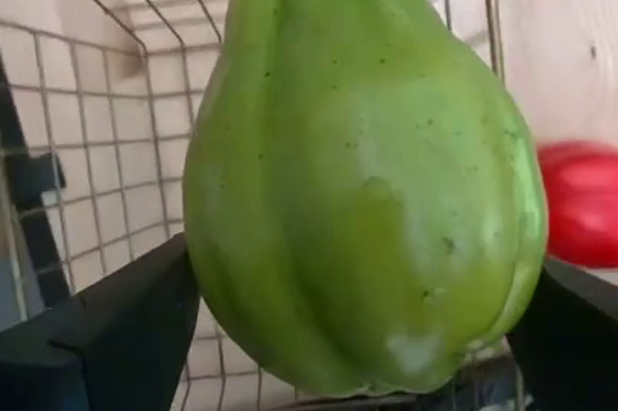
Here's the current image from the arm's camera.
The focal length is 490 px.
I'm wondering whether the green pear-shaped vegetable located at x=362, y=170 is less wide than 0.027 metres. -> no
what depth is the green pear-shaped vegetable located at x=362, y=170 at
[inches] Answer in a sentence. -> In this image, the depth of the green pear-shaped vegetable located at x=362, y=170 is roughly 3.1 inches.
